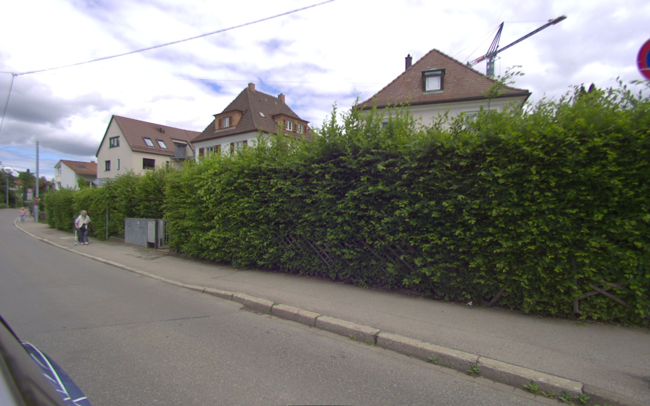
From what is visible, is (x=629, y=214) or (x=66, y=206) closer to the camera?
(x=629, y=214)

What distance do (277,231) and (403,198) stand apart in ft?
10.8

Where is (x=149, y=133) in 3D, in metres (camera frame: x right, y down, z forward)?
(-23.08, -8.98, 45.77)

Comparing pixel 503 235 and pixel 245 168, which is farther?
pixel 245 168

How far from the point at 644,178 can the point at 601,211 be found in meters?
0.54

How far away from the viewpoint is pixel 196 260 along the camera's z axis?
1038cm

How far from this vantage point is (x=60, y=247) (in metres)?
15.3

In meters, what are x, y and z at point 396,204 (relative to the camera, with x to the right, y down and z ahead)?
(1.32, 0.04, 5.78)

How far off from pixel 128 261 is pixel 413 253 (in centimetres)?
921

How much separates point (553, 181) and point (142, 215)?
1453 cm

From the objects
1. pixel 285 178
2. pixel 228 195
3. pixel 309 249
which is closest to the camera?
pixel 309 249

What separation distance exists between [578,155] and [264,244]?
608 cm

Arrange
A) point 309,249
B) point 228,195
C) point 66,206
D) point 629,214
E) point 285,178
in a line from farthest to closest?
point 66,206 > point 228,195 > point 285,178 > point 309,249 > point 629,214

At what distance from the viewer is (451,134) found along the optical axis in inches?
198

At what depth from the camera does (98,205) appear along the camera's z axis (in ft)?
53.8

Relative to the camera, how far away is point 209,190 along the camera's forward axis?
955 centimetres

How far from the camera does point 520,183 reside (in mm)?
4593

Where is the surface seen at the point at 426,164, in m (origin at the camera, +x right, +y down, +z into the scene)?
(1.70, -0.58, 5.38)

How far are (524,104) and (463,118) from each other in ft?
3.11

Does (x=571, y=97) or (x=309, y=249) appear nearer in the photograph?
(x=571, y=97)

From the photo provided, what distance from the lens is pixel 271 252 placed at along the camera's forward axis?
24.3 feet

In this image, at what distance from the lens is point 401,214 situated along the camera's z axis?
5.55 metres

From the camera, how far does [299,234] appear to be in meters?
7.12
